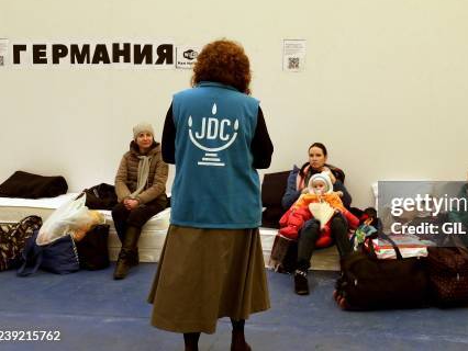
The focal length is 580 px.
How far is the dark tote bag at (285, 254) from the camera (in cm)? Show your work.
Edge pixels: (281, 235), (281, 273)
Real size ≈ 28.4 cm
Size in pixels = 273 − 235 = 38 px
Distance from the camera = focal length × real size ÷ size in pixels = 580 × 28.4 ÷ 38 = 433.5 cm
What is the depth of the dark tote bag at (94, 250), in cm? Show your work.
Edge pixels: (96, 225), (96, 270)
Real size ≈ 34.5 cm
Size in pixels = 270 − 225 = 45 px
Distance from the camera = focal length × real size ÷ size in pixels = 580 × 34.5 ÷ 45 = 444.7 cm
